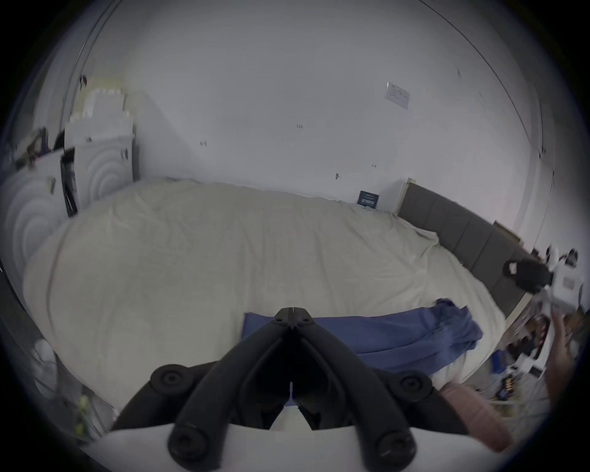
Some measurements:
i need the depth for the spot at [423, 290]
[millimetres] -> 468 millimetres
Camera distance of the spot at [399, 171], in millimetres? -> 1201 millimetres
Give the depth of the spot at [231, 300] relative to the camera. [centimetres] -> 32.8 centimetres
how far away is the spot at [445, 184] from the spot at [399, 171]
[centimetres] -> 66.4 centimetres
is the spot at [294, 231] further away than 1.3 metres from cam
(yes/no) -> No
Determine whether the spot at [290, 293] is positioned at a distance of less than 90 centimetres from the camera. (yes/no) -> Yes
